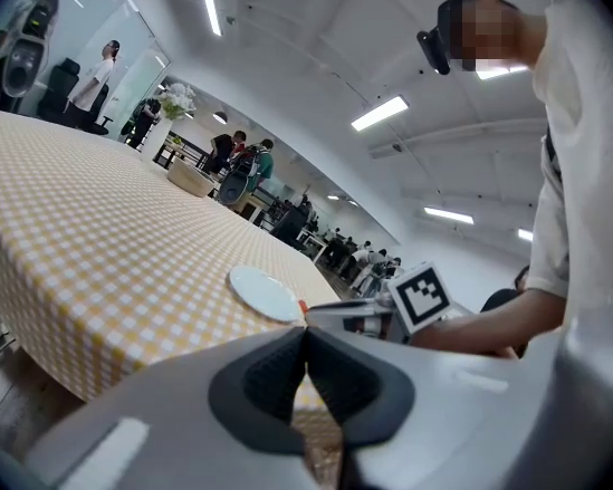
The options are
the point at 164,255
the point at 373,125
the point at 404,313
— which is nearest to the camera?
the point at 404,313

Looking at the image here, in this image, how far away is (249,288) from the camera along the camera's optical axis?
10.87 inches

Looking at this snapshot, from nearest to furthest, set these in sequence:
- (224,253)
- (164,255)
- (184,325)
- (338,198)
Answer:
(184,325) < (164,255) < (224,253) < (338,198)

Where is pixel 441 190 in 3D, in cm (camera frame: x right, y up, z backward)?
(317.1, 127.2, -325.8)

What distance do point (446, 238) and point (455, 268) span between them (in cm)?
91.9

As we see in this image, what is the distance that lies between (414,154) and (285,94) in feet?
9.997

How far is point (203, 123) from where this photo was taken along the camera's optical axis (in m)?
3.922

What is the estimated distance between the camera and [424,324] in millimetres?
159

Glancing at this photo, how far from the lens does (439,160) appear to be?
2.639 metres

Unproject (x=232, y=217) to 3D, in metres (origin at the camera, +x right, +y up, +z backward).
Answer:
(-0.319, 0.122, -0.688)

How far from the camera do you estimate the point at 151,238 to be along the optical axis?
0.682 ft

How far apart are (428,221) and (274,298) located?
5.764 m

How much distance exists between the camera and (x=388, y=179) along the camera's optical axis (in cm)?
425.8

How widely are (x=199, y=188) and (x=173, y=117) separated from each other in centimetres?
33.6

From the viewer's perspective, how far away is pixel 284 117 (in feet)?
10.258

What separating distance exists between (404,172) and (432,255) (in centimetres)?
237.4

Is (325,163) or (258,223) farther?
(258,223)

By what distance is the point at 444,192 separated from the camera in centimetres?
322.6

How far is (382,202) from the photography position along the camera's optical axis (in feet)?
14.477

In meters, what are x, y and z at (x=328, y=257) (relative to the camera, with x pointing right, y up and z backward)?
(0.746, -0.410, -5.571)

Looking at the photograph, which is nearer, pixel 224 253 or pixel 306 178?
pixel 224 253

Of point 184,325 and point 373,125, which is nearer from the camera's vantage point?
point 184,325

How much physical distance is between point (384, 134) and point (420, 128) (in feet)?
2.802
